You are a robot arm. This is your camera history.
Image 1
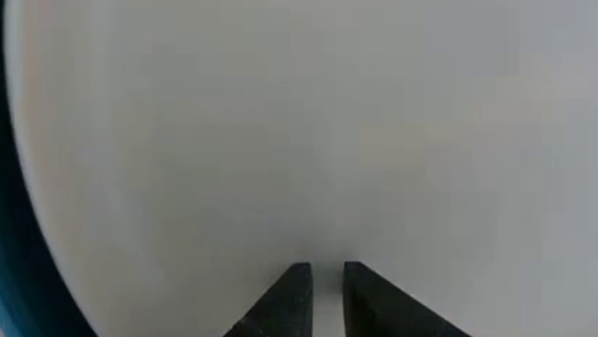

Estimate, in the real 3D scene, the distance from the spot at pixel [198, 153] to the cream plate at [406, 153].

about 56 mm

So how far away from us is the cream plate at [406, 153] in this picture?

about 127 mm

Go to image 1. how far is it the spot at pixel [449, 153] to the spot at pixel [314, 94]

about 40 mm

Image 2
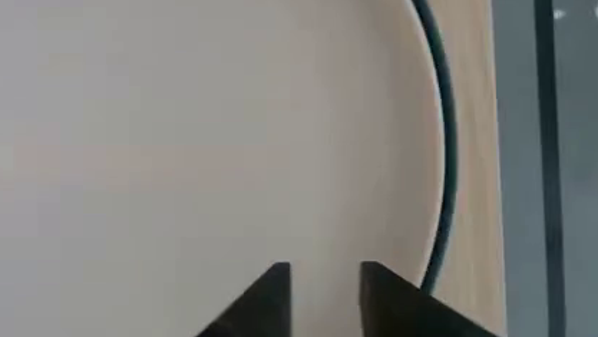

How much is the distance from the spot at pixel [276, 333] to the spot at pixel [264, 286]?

about 16 mm

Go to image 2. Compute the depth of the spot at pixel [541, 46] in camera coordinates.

about 1284 mm

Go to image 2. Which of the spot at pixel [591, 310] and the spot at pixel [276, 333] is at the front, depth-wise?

the spot at pixel [276, 333]

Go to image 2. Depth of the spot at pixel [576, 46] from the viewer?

about 1331 mm

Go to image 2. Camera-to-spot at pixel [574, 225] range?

about 1318 mm

